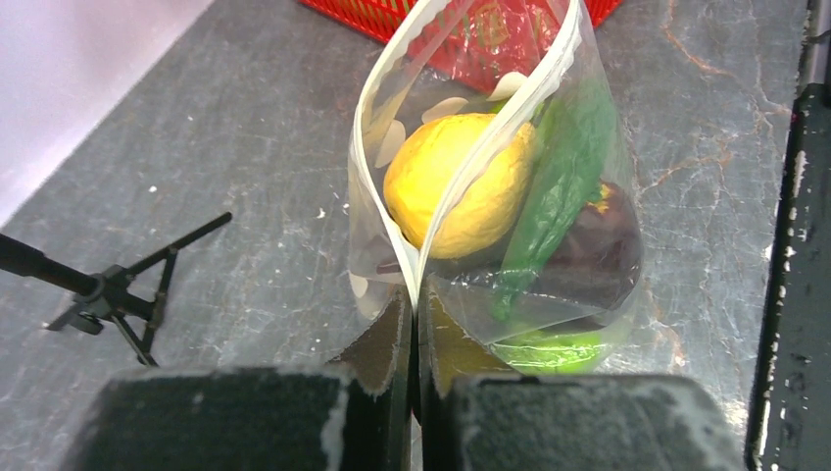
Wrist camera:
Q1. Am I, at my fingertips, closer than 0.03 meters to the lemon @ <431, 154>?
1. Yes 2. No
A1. 2. No

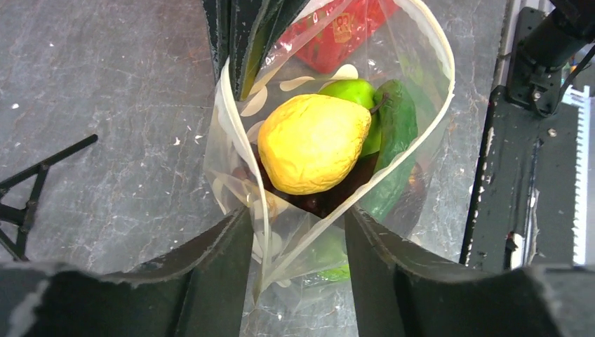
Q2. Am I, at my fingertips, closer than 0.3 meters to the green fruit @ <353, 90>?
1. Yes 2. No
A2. 1. Yes

